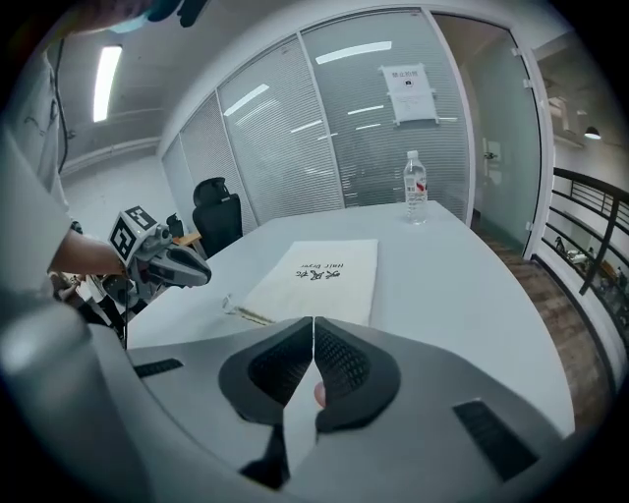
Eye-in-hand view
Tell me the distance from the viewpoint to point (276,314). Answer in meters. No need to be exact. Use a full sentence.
Point (276,314) sits 0.24m from the camera.
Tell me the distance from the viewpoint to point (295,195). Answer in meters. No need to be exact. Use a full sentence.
Point (295,195) sits 1.41m from the camera.
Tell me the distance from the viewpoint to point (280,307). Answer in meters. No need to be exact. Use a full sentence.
Point (280,307) sits 0.26m from the camera.
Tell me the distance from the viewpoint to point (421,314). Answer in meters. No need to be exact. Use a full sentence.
Point (421,314) sits 0.18m from the camera.
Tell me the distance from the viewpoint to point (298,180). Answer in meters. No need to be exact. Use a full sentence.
Point (298,180) sits 1.32m from the camera.
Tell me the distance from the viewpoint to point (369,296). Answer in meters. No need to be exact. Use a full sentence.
Point (369,296) sits 0.23m from the camera.
